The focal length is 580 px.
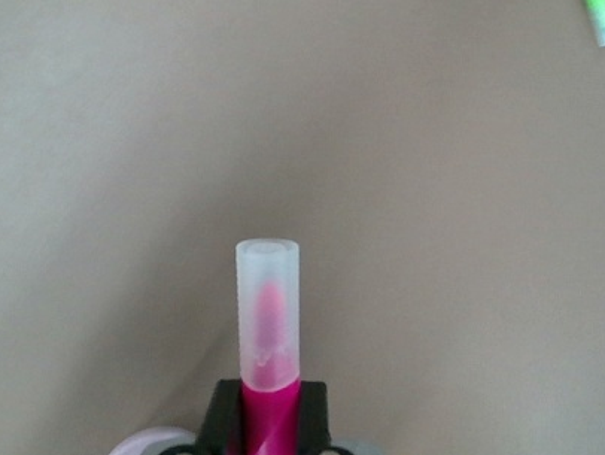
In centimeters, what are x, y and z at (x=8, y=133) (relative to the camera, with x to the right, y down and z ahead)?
(-17.8, -5.7, 34.7)

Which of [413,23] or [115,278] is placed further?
[413,23]

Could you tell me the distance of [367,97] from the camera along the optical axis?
0.420 m

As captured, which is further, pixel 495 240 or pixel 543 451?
pixel 543 451

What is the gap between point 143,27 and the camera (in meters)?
0.365

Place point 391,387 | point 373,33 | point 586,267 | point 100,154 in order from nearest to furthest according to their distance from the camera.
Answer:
point 100,154
point 373,33
point 391,387
point 586,267

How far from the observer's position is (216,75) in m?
0.383

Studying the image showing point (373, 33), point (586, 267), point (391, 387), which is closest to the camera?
point (373, 33)

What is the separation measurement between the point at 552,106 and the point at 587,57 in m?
0.057

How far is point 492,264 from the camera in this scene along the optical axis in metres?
0.472

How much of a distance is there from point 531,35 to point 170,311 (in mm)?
355

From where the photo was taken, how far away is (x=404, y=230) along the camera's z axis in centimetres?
44.3

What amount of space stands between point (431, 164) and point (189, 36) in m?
0.202

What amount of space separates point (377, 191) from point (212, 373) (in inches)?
6.94

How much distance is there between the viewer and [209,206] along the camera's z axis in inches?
15.42

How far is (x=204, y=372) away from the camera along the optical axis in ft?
1.323

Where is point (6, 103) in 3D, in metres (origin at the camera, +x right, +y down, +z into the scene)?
(-0.179, -0.075, 0.344)

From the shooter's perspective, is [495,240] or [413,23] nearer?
[413,23]

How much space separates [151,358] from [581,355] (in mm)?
371

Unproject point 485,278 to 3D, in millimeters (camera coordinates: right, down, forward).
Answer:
(149, 41, 471)

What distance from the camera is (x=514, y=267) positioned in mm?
480

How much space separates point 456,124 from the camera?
0.447m

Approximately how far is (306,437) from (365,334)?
31.4 centimetres
